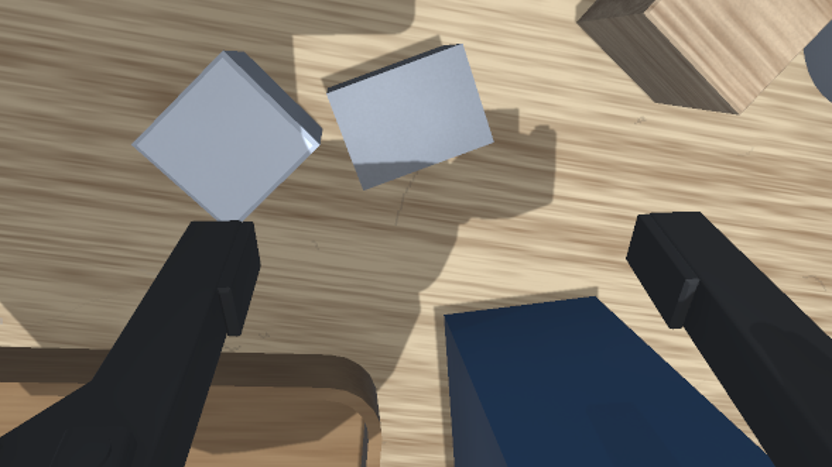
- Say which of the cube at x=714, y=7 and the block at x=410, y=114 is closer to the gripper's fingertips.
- The block.
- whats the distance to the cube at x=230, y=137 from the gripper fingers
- 6.6 cm.
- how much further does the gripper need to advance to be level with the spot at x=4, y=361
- 4.0 cm.
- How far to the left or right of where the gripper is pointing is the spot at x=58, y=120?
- Left by 10.8 cm.
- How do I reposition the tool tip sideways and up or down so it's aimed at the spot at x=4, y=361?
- Left by 12.7 cm, then down by 7.9 cm.
